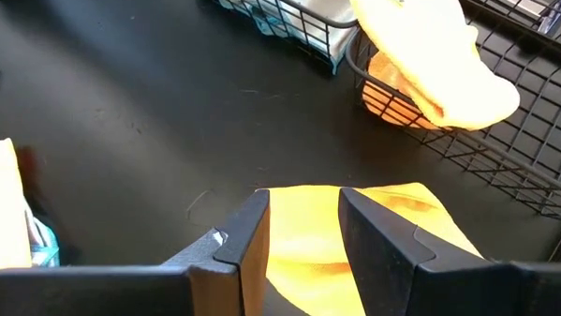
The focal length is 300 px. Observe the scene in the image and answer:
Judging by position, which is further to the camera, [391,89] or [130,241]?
[130,241]

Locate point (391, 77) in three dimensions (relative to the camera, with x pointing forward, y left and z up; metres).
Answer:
(0.268, -0.098, 0.071)

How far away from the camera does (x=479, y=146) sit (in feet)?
1.147

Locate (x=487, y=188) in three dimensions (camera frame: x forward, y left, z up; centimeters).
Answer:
(33.9, -23.2, -3.4)

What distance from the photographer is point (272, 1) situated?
0.330m

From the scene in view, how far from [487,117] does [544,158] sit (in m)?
0.190

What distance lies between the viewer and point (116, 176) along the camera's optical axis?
37.6 cm

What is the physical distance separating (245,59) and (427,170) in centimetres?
26.3

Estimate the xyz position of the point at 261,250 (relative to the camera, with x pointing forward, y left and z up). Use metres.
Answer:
(0.081, 0.005, -0.024)

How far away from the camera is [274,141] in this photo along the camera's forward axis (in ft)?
1.215

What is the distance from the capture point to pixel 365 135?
364mm

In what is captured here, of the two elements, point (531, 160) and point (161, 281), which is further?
point (531, 160)

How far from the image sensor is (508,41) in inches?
14.68

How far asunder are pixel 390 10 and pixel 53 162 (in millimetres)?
423

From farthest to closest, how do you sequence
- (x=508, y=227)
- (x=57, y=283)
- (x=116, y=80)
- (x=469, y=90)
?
(x=116, y=80) → (x=508, y=227) → (x=469, y=90) → (x=57, y=283)

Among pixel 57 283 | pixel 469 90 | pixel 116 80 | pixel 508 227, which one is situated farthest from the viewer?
pixel 116 80

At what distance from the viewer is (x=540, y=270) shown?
36mm

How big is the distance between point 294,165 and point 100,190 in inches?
9.39

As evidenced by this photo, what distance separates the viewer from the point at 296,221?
32.3cm

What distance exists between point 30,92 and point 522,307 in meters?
0.542

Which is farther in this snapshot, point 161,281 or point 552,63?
point 552,63

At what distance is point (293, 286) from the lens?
12.45 inches

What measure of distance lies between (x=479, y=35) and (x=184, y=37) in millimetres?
384
